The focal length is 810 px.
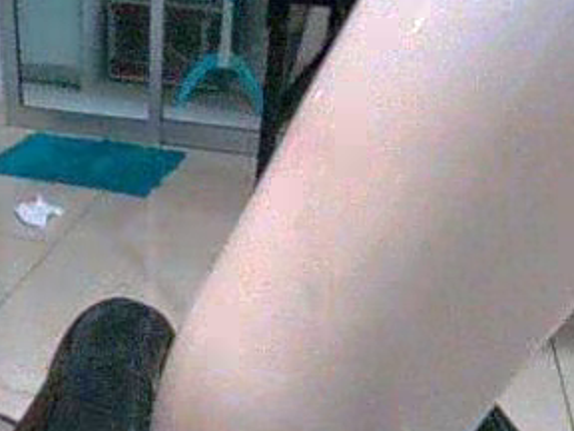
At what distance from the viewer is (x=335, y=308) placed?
5.8 cm

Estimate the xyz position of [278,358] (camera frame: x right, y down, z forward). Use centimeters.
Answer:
(-0.1, 1.1, 6.0)

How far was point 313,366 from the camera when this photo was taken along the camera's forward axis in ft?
0.194

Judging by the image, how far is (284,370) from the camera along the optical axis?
59 mm

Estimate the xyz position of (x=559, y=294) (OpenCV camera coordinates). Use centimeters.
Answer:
(2.0, 0.6, 6.2)

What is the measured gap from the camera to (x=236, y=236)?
0.222ft

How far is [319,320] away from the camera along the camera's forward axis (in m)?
0.059

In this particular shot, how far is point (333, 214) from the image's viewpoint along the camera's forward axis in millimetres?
59

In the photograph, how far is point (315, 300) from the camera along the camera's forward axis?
0.193 ft

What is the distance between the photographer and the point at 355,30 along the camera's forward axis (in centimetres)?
6.4

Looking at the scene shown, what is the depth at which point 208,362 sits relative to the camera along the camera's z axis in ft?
0.206
